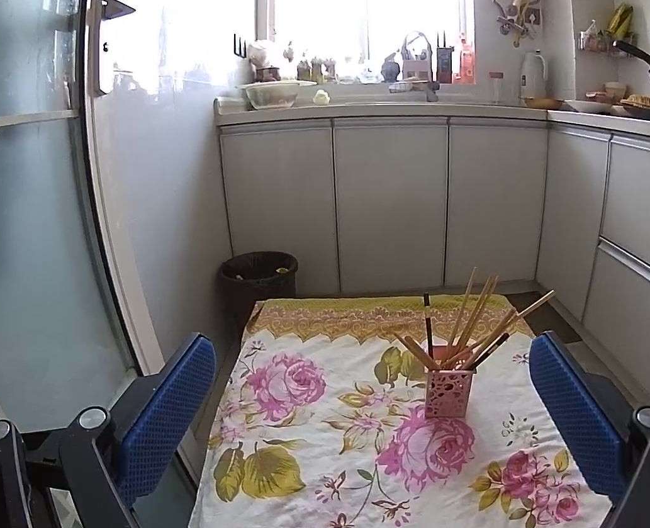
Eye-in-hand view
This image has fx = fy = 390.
<question>Now find how far the black waste bin at (260, 280) is from the floral cloth at (312, 511).
A. 0.291 metres
B. 0.177 metres
C. 0.787 metres
D. 0.479 metres</question>
<answer>C</answer>
<question>Which one's further back, the floral cloth at (312, 511) or the pink perforated holder at (448, 393)?
A. the pink perforated holder
B. the floral cloth</question>
<answer>A</answer>
<question>Estimate the depth separation of the surface at (388, 133) relative to the surface at (150, 164).
A. 0.460 metres
B. 0.281 metres</question>
<answer>A</answer>
<question>Distance of the black waste bin at (260, 280) from the lens?
A. 1.788 metres
B. 2.774 metres
C. 0.743 metres
D. 1.153 metres</question>
<answer>D</answer>
<question>Who's farther from the camera here, the surface at (294, 226) or the surface at (486, 384)?
A. the surface at (486, 384)
B. the surface at (294, 226)</question>
<answer>B</answer>
<question>The surface at (283, 433) — depth?
A. 0.805 metres
B. 1.129 metres
C. 0.574 metres
D. 1.583 metres</question>
<answer>C</answer>
